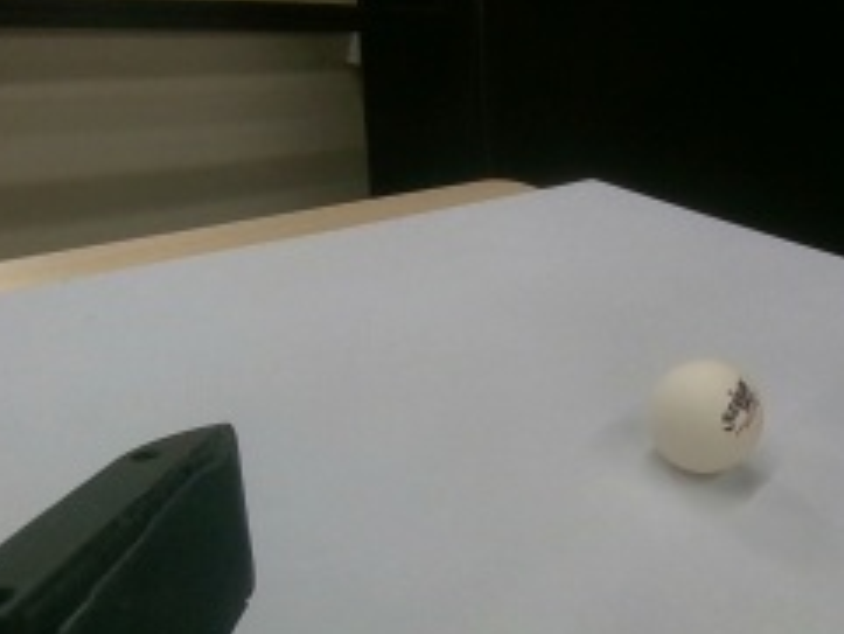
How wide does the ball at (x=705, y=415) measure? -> 3.7 cm
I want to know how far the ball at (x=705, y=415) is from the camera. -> 24.9 cm
